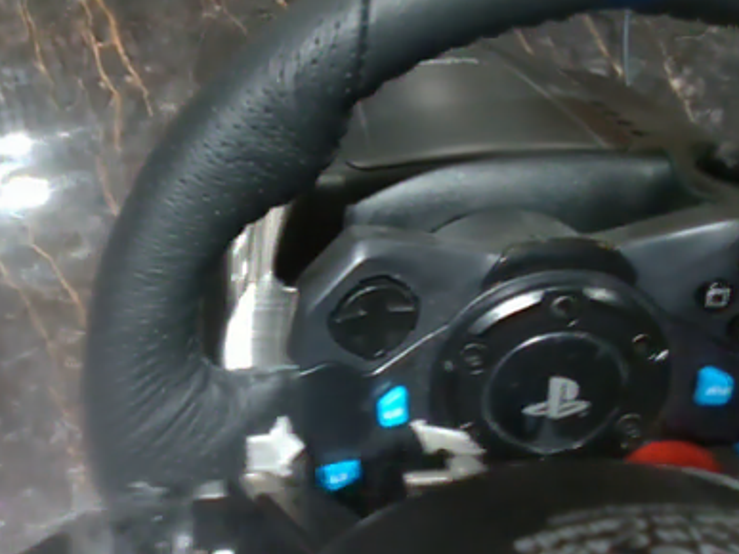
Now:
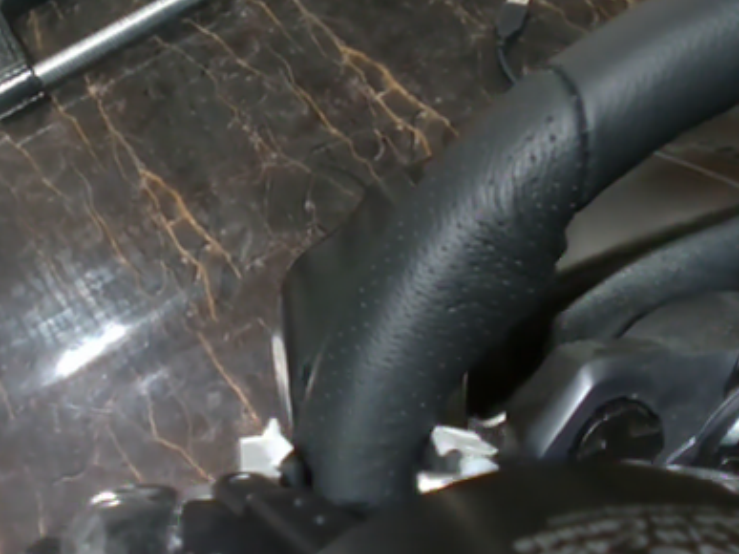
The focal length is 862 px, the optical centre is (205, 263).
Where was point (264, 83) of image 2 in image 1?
out of view
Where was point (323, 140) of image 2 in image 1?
[268, 6]
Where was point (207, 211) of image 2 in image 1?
[137, 43]
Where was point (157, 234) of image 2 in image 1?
[83, 51]
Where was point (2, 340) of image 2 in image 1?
out of view
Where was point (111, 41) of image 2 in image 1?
out of view
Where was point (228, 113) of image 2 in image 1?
out of view
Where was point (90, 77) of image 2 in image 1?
out of view
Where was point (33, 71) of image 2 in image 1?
out of view
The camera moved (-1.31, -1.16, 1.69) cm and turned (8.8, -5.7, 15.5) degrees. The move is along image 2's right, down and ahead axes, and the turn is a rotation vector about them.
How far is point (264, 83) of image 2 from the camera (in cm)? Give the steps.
Same point in image 1: out of view, so can't triangulate
Depth by eye: about 53.9 cm
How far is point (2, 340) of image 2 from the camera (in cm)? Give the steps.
Same point in image 1: out of view, so can't triangulate
Depth by eye: about 49.7 cm
